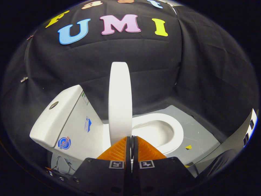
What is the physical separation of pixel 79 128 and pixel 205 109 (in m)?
1.27

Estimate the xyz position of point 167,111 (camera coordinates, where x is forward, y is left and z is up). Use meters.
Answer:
(1.107, -0.492, -0.207)

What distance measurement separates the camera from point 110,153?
84mm

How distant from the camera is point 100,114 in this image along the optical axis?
0.99 meters

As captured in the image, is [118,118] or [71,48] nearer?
[118,118]

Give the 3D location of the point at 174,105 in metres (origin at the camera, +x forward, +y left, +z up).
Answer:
(1.198, -0.641, -0.116)

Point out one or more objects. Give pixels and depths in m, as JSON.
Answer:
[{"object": "toilet", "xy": [69, 122], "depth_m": 0.212}]

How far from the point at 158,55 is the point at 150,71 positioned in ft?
0.71

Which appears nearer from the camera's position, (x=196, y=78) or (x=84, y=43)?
(x=84, y=43)

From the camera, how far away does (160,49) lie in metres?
0.75

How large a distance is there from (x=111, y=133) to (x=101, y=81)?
2.438 feet

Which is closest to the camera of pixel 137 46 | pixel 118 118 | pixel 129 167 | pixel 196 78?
pixel 129 167

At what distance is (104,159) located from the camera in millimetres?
71

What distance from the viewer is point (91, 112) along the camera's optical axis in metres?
0.41

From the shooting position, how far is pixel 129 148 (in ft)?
0.31

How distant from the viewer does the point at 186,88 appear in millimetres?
999

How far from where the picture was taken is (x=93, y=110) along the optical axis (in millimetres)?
461

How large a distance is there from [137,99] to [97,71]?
1.814ft
